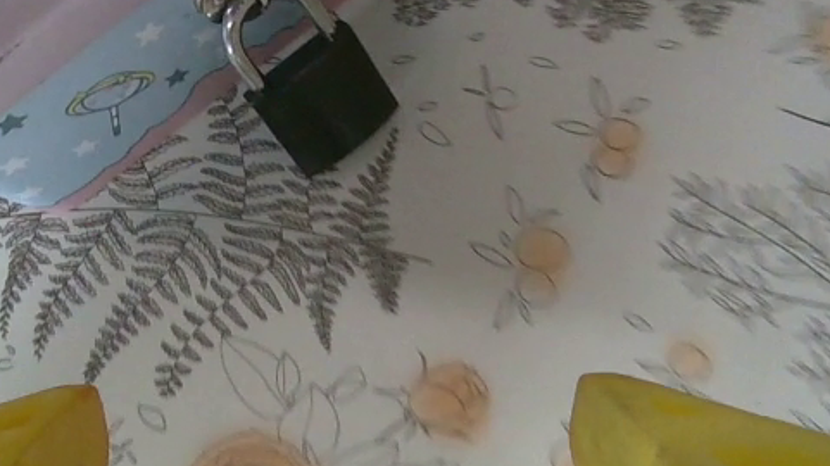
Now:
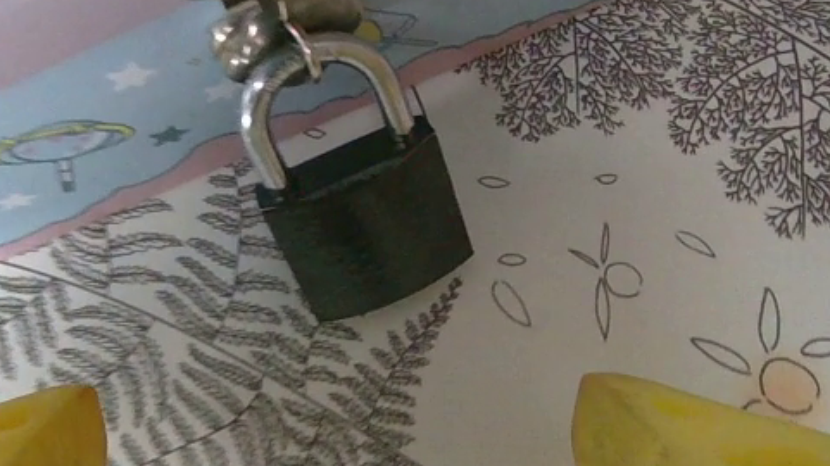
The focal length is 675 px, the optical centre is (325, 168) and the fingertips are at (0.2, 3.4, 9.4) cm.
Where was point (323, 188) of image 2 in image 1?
[287, 83]
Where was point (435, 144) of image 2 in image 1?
[352, 35]
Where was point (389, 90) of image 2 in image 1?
[315, 7]
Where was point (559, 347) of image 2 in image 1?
[472, 152]
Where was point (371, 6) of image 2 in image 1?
out of view
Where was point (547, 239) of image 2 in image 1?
[447, 86]
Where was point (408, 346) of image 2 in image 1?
[373, 180]
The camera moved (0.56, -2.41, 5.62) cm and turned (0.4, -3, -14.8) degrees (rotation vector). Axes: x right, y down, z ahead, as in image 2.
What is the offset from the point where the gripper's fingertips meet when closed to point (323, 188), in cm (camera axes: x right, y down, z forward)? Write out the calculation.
In image 1: (287, 83)
Lens distortion: small
With the camera's turn undone = (287, 83) rotated by (-0.4, 3, 14.8) degrees = (344, 85)
Parallax in y = 85 − 188 = -103 px
Pixels from centre = 85 − 168 = -83 px
Depth = (focal length × move down − pixels from centre × move ahead) / parallax = (675 × (-2.41) − (-83) × 5.62) / (-103) = (-1626.75 − (-466.46)) / (-103) = -1160.29 / (-103) = 11.3 cm
Right of the camera = (x − centre x) × depth / focal length = (323 − 325) × 11.3 / 675 = 0.0 cm
Down from the camera = (y − centre y) × depth / focal length = (188 − 168) × 11.3 / 675 = 0.3 cm
Offset = (right, down, depth) − fingertips = (0.0, 0.3, 11.3) − (0.2, 3.4, 9.4) = (-0.2, -3.1, 1.9) cm
Between the fingers? no
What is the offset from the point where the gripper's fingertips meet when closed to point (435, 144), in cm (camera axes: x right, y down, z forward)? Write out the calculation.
In image 1: (352, 35)
Lens distortion: small
With the camera's turn undone = (352, 35) rotated by (-0.4, 3, 14.8) degrees = (420, 55)
Parallax in y = 55 − 144 = -89 px
Pixels from centre = 55 − 168 = -113 px
Depth = (focal length × move down − pixels from centre × move ahead) / parallax = (675 × (-2.41) − (-113) × 5.62) / (-89) = (-1626.75 − (-635.06)) / (-89) = -991.69 / (-89) = 11.1 cm
Right of the camera = (x − centre x) × depth / focal length = (435 − 325) × 11.1 / 675 = 1.8 cm
Down from the camera = (y − centre y) × depth / focal length = (144 − 168) × 11.1 / 675 = -0.4 cm
Offset = (right, down, depth) − fingertips = (1.8, -0.4, 11.1) − (0.2, 3.4, 9.4) = (1.6, -3.8, 1.7) cm
Between the fingers? no
